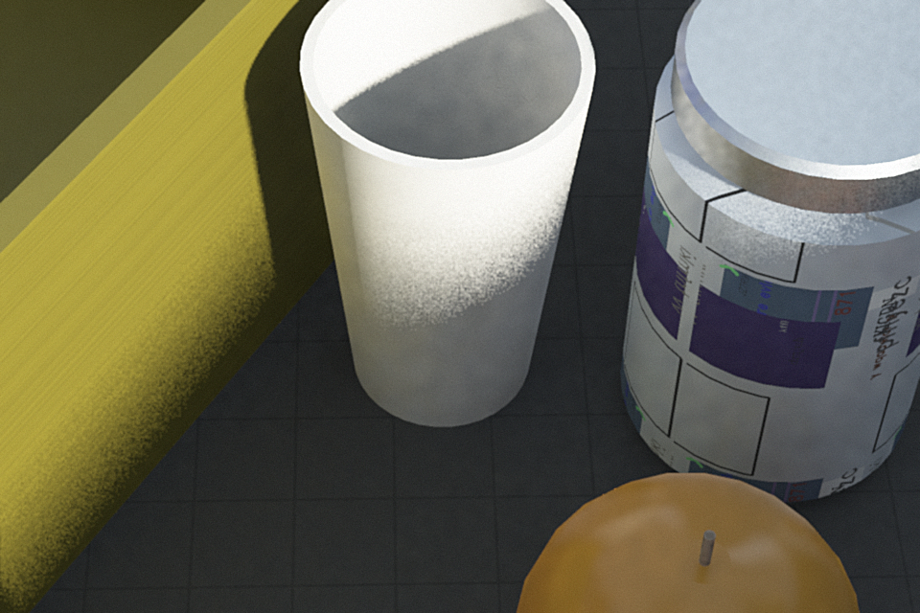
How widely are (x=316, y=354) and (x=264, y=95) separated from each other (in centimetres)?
8.9

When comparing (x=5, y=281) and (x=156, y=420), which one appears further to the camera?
(x=156, y=420)

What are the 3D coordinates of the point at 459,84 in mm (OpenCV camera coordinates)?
(0, -55, 543)

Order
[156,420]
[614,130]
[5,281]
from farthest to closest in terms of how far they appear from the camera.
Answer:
[614,130] > [156,420] > [5,281]

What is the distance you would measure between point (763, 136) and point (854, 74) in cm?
2.9

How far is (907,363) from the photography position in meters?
0.522

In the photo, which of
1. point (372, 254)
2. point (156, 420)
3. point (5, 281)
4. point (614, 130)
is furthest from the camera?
point (614, 130)

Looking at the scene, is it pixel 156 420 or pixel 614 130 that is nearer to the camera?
pixel 156 420

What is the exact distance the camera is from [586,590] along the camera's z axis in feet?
1.524

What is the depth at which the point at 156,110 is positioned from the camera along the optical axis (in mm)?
480

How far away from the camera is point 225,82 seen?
502 millimetres

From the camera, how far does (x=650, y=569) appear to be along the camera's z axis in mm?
462

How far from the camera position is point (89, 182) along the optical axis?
1.534 ft

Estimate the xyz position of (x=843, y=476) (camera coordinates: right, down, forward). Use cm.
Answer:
(9.6, 4.3, 54.7)

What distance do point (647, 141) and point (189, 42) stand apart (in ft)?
0.614

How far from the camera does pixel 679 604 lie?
45.6 cm

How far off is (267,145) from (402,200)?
2.35 inches

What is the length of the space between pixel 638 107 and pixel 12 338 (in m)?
0.239

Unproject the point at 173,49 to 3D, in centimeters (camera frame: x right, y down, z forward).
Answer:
(-6.3, -5.7, 48.6)

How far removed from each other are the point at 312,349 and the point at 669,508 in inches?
5.69

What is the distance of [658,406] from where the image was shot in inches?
21.45

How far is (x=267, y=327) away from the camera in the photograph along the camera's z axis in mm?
585

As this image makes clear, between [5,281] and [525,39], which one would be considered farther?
[525,39]
